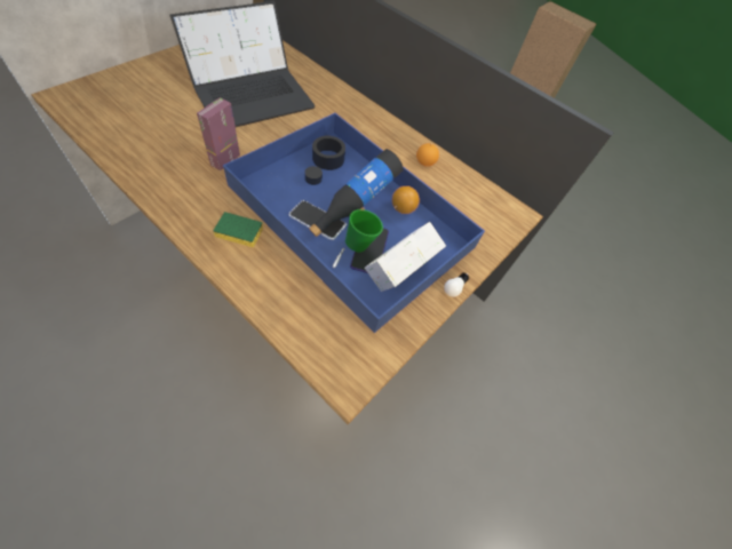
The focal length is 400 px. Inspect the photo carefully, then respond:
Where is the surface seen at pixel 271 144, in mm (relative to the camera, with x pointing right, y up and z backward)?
(-270, 371, -1138)

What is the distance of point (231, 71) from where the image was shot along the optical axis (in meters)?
1.359

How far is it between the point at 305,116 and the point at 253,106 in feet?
0.565

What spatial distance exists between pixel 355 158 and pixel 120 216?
3.846 ft

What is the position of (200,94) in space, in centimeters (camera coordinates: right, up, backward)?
(-54.5, 59.4, -131.3)

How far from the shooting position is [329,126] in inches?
49.87

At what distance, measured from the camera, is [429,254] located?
98.9cm

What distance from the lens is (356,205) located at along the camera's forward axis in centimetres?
104.4

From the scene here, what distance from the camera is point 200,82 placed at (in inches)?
52.31

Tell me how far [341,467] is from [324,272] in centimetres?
76.1

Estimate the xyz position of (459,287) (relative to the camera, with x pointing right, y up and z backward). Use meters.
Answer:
(0.231, -0.033, -0.987)

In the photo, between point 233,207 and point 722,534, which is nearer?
point 233,207

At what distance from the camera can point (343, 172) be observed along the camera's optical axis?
121.0cm

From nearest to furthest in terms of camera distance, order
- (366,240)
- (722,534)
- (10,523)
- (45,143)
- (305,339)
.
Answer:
1. (305,339)
2. (366,240)
3. (10,523)
4. (722,534)
5. (45,143)

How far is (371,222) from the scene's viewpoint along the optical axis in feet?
3.386

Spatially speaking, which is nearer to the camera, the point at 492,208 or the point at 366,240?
the point at 366,240

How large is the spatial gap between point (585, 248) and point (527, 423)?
99.9 cm

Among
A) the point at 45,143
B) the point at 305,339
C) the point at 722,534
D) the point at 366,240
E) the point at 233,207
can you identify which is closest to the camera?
the point at 305,339

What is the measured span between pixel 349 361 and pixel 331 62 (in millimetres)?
1237

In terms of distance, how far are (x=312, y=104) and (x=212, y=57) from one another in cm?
35.6

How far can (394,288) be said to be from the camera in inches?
39.61

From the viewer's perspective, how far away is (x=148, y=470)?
127.2 centimetres

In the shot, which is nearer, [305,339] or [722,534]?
[305,339]
